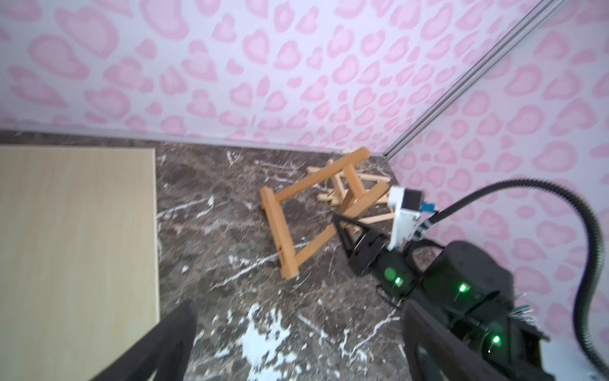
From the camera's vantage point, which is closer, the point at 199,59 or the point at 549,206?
the point at 199,59

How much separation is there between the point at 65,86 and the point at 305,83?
47.7 cm

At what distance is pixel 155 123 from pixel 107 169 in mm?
149

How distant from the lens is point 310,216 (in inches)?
22.59

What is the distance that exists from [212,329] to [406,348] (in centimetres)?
37.6

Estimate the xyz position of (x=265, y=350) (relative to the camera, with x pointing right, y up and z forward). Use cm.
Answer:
(-5.9, -27.3, 38.8)

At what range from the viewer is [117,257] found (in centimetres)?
35.7

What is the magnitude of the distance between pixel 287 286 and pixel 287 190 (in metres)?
0.194

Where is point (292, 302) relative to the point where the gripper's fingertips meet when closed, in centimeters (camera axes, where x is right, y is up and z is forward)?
(-1.1, -17.0, 35.3)

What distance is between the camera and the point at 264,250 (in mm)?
478

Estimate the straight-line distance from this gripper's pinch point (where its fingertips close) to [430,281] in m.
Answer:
0.238

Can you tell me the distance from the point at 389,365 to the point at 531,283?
0.465 meters

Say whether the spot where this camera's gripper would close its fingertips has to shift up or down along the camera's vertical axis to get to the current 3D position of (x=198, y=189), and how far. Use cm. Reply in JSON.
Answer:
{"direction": "up", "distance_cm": 5.2}

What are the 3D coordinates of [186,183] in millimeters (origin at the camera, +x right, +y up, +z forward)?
(-248, 15, 479)

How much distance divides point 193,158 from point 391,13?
0.533 metres

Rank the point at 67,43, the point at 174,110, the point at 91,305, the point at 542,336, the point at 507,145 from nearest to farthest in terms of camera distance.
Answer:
the point at 542,336, the point at 91,305, the point at 67,43, the point at 174,110, the point at 507,145

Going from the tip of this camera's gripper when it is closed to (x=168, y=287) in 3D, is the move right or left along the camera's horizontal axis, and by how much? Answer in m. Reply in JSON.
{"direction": "left", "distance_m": 0.226}

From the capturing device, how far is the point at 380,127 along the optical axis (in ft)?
2.505

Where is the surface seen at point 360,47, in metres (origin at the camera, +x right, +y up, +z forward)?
(0.145, 0.309, 0.496)

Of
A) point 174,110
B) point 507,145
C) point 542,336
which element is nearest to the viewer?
point 542,336

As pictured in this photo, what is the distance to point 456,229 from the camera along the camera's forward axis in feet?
2.376

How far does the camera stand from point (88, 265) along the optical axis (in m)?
0.338

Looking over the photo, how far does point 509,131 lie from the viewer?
59.7 cm

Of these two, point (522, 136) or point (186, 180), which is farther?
point (522, 136)

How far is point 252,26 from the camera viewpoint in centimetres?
40.1

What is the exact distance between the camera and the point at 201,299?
38.5cm

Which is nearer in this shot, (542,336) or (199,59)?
(542,336)
